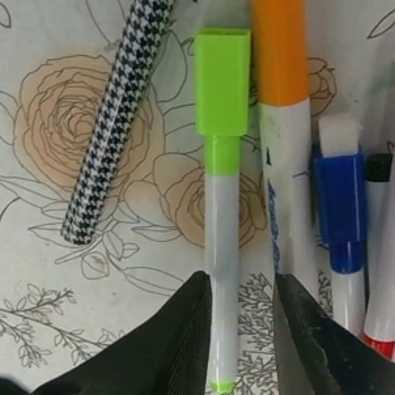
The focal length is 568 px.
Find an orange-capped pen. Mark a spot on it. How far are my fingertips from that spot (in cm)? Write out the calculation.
Where the fingertips would meet: pixel (241, 286), depth ≈ 14.9 cm
Orange-capped pen: pixel (281, 54), depth ≈ 13.0 cm
Forward = object depth − fingertip depth = 13.0 − 14.9 = -1.9 cm
Right of the fingertips ≈ 0.9 cm
Down from the fingertips ≈ -5.6 cm
Total distance = √(forward² + right² + down²) = √((-1.9)² + 0.9² + (-5.6)²) = 6.0 cm
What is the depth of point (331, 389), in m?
0.07
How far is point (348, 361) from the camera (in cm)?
8.7
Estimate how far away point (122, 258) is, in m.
0.17
